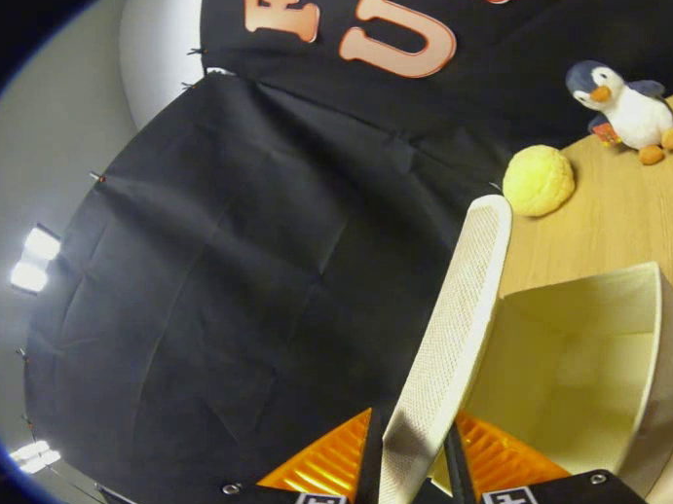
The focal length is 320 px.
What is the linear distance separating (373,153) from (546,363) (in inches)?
38.32

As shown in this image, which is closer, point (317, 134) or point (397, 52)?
point (397, 52)

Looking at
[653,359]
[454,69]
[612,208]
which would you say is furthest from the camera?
[454,69]

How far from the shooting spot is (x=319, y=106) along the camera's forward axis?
3.617 ft

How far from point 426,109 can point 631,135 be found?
0.70 m

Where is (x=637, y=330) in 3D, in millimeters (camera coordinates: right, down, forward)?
(327, 93, 224)

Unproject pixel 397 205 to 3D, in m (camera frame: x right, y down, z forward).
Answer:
(0.207, -0.186, 1.084)

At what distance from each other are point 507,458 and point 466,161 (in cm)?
113.7

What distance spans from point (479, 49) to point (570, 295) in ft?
2.31

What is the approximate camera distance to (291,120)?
1.10 metres

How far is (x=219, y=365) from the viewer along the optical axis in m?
0.81

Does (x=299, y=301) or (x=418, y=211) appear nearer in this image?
(x=299, y=301)

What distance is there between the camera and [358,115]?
1.11 meters

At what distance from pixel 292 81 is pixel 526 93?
819 mm

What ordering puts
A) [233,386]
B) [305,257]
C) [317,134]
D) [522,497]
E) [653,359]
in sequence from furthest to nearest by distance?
[317,134] → [305,257] → [233,386] → [653,359] → [522,497]

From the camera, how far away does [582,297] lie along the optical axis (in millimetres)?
240

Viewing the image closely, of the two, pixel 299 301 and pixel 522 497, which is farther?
pixel 299 301

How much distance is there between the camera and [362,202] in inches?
41.49

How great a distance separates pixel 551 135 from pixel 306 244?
835mm

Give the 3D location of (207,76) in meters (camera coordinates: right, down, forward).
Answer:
(-0.605, -0.869, 1.098)

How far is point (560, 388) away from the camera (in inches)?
11.59

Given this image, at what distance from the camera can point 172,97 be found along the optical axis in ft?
3.60

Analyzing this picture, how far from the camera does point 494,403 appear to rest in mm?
280
